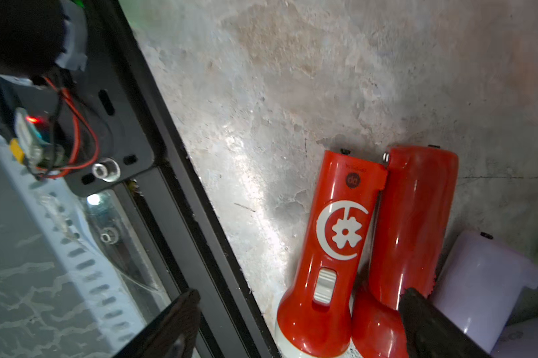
the plain red flashlight @ x=411, y=225 lateral displacement from the fingertips (millimetres; positive means right) = 63
the crescent-marked red flashlight @ x=332, y=252 forward offset from the gripper tips along the gripper's pointing direction (millimetres) = 34
lateral move to align with the crescent-marked red flashlight @ x=332, y=252 (millimetres; positive means right) = 21
fingertips to the plain red flashlight @ x=411, y=225 along approach axis (millimetres) = 36
